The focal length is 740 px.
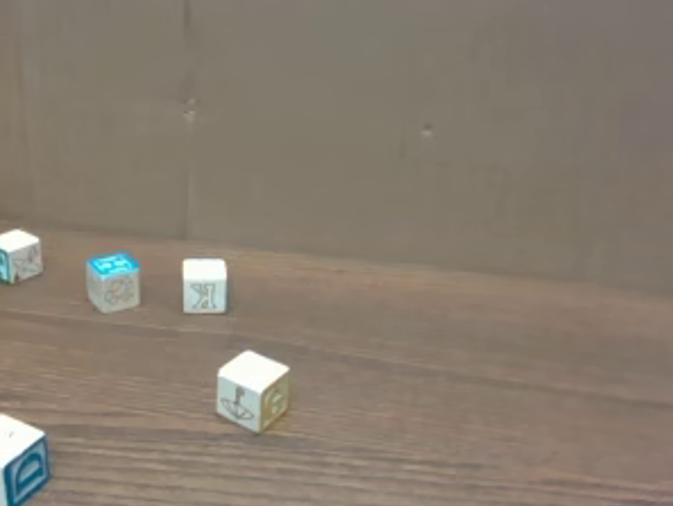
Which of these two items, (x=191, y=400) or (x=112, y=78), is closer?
(x=191, y=400)

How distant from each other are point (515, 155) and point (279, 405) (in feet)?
0.97

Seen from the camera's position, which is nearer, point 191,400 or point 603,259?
point 191,400

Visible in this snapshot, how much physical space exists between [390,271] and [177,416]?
0.851 ft

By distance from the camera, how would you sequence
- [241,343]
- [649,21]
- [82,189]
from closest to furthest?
1. [241,343]
2. [649,21]
3. [82,189]

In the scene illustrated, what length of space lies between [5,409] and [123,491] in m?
0.10

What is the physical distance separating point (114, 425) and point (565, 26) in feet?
1.37

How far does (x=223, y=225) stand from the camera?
637 millimetres

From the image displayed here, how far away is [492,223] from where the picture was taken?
62.1 cm

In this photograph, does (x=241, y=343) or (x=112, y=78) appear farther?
(x=112, y=78)

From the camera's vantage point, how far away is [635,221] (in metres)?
0.61

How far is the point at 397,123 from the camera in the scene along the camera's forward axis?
0.59 metres

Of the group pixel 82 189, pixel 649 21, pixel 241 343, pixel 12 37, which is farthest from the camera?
pixel 82 189

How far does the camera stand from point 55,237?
0.62m

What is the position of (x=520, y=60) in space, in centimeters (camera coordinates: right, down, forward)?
(13.2, -14.1, 56.9)

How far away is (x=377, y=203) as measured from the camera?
0.62 metres

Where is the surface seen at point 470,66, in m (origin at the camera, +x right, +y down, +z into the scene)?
(0.097, -0.139, 0.573)

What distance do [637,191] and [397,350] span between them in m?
0.24

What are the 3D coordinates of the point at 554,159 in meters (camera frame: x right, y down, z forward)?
(0.164, -0.071, 0.596)

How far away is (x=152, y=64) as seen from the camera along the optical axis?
1.926 feet

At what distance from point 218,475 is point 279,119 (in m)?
0.32

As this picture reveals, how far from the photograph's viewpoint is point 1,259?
529 mm

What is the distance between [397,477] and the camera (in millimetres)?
384
